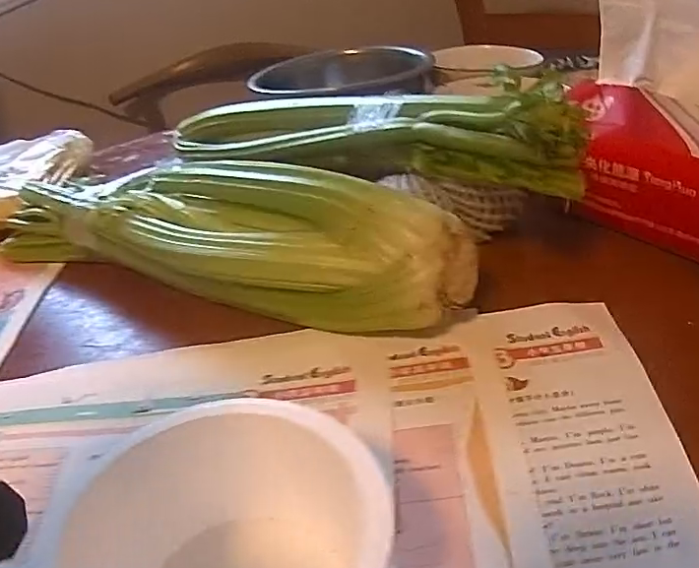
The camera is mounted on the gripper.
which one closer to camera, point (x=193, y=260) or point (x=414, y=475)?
point (x=414, y=475)
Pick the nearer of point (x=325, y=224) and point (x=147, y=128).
point (x=325, y=224)
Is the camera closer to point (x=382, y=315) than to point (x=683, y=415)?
no
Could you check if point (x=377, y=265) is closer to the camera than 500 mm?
yes
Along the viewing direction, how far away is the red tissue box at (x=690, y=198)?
301 mm
